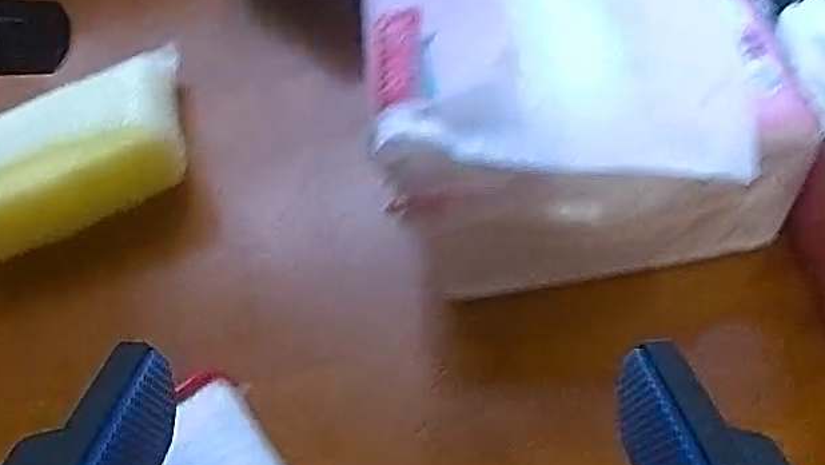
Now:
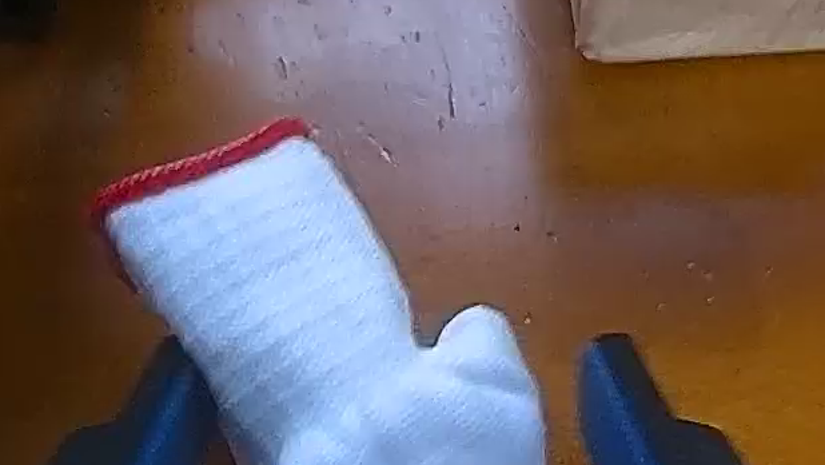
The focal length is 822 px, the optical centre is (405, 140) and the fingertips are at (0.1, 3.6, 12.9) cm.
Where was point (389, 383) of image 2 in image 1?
out of view
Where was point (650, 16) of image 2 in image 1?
[485, 270]
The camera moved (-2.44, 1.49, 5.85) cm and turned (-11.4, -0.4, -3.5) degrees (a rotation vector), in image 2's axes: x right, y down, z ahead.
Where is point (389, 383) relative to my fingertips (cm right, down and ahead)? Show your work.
Match in image 1: out of view, so can't triangulate
Depth by eye ~ 10.0 cm
Right of the camera = (x - centre x) * depth / focal length = (389 - 405) * 10.0 / 822 = -0.2 cm
Down from the camera = (y - centre y) * depth / focal length = (383 - 140) * 10.0 / 822 = 3.0 cm
Offset = (right, down, depth) - fingertips = (-0.2, 3.0, 10.0) - (0.1, 3.6, 12.9) = (-0.3, -0.6, -2.9) cm
Between the fingers? maybe
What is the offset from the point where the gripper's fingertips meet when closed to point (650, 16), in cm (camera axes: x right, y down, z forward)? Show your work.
Match in image 1: (485, 270)
Lens distortion: small
With the camera's turn undone = (485, 270) rotated by (11.4, 0.4, 3.5) degrees = (487, 110)
Parallax in x = 487 - 650 = -163 px
Pixels from centre = 487 - 405 = 82 px
Depth = (focal length * move right - pixels from centre * move ahead) / parallax = (822 * (-2.44) - 82 * 5.85) / (-163) = (-2005.68 - 479.7) / (-163) = -2485.38 / (-163) = 15.2 cm
Right of the camera ~ 4.8 cm
Down from the camera ~ -2.4 cm
Offset = (right, down, depth) - fingertips = (4.8, -2.4, 15.2) - (0.1, 3.6, 12.9) = (4.7, -6.0, 2.3) cm
Between the fingers? no
